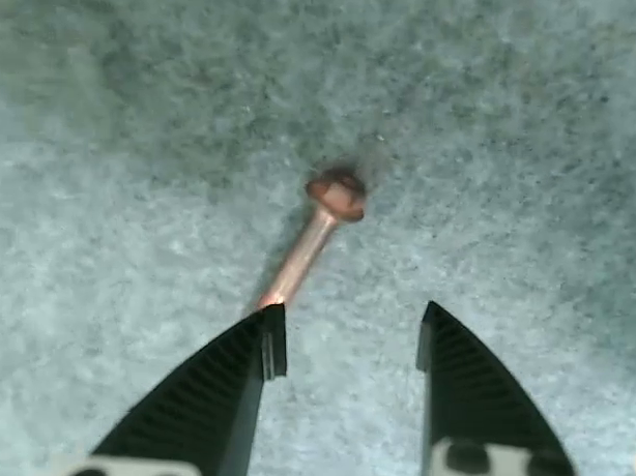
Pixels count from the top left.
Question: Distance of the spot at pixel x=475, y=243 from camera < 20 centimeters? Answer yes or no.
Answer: yes

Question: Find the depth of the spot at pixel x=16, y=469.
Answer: The distance from the camera to the spot at pixel x=16, y=469 is 20.0 centimeters.

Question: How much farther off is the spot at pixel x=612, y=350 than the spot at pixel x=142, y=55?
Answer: Behind the spot at pixel x=142, y=55, at a greater camera distance, sits the spot at pixel x=612, y=350, by 4.6 centimeters.

